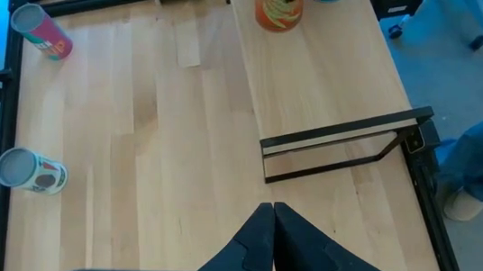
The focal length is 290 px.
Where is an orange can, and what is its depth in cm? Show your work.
Pixel: (278, 13)
Edges: (256, 15), (301, 15)
Apparent size = 301 - 256 = 45 px
True size ~ 6.3 cm
Distance = focal length * true size / apparent size = 290 * 6.3 / 45 = 40.6 cm
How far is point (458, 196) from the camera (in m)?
1.178
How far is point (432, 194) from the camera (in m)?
0.478
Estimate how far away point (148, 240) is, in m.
0.497
